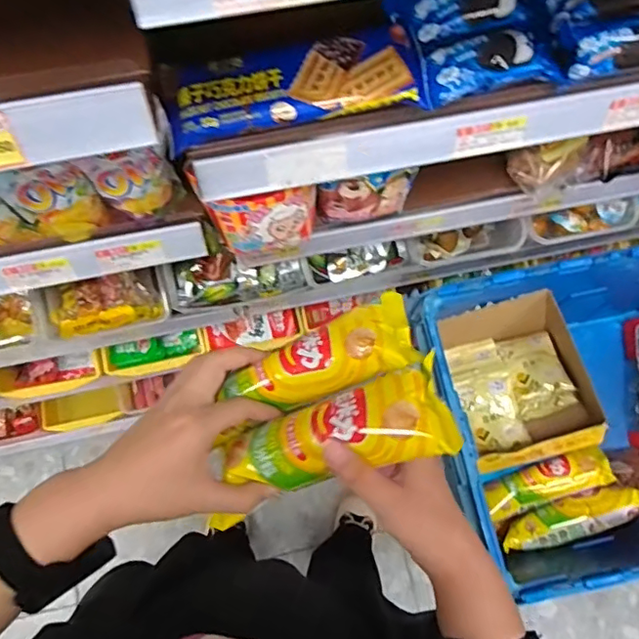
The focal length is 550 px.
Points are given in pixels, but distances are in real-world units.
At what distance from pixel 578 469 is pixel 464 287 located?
313 millimetres

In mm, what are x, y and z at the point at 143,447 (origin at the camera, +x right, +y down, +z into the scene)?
(-123, 90, 383)

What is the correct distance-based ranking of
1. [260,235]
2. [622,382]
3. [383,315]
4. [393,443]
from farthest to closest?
1. [622,382]
2. [260,235]
3. [383,315]
4. [393,443]

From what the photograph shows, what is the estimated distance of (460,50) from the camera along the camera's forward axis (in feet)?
1.46

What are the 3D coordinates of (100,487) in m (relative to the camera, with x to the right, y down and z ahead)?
(-0.150, 0.115, 0.375)

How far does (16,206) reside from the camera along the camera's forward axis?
1.538 ft

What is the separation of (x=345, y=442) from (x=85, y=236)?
0.33 meters

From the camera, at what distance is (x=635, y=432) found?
1.01 m

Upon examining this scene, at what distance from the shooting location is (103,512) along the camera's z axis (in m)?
0.38

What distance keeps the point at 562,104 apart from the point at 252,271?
15.68 inches

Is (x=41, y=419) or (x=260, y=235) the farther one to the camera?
(x=41, y=419)

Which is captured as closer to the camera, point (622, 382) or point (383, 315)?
point (383, 315)

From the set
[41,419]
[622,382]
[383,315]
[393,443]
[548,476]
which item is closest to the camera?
[393,443]

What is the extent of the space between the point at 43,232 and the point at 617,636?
1.53m

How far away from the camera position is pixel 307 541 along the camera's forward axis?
4.483 feet

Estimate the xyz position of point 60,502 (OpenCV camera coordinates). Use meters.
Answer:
(-0.174, 0.123, 0.369)

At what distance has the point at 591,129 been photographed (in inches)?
19.79

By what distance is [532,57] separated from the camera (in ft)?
1.47

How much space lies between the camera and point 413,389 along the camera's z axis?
1.236 feet

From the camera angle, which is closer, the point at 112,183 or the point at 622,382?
the point at 112,183

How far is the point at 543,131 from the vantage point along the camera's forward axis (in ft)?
1.63

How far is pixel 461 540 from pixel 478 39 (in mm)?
392

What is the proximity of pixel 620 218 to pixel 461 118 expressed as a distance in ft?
1.49
